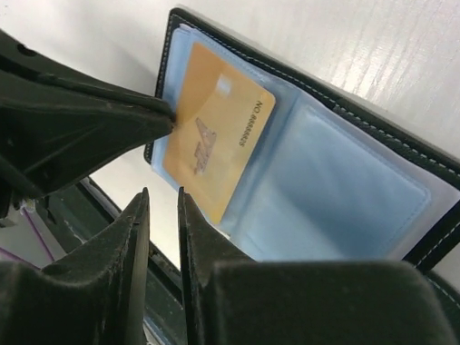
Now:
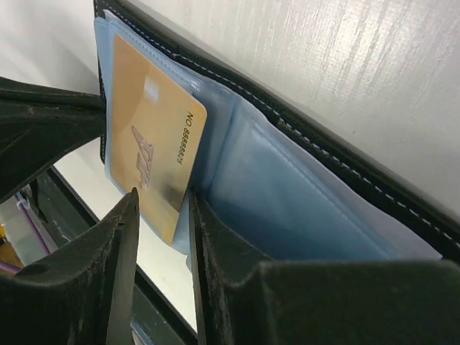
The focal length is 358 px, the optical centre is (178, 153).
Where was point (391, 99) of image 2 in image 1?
[416, 88]
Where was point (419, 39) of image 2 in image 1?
[437, 47]
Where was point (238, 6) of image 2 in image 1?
[301, 23]
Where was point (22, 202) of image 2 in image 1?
[25, 206]
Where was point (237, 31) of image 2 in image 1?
[298, 41]
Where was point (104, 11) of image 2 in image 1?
[180, 25]
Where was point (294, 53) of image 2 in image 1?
[344, 57]
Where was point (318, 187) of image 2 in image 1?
[359, 152]
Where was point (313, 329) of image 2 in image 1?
on the gripper
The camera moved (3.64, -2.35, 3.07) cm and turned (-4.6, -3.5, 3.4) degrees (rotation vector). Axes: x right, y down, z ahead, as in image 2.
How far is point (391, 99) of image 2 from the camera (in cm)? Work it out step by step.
Match in image 1: (416, 88)
Lens distortion: small
Without the rotation = (416, 88) rotated by (4.6, 3.5, -3.4) degrees = (449, 38)
Parallax in y = 38 - 99 = -61 px
Pixels from centre = 38 - 153 = -115 px
Depth = (focal length * move down - pixels from centre * move ahead) / parallax = (358 * (-2.35) - (-115) * 3.07) / (-61) = (-841.3 - (-353.05)) / (-61) = -488.25 / (-61) = 8.0 cm
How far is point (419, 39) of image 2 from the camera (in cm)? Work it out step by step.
Match in image 1: (437, 47)
Lens distortion: too large to triangulate
Depth: about 7.1 cm
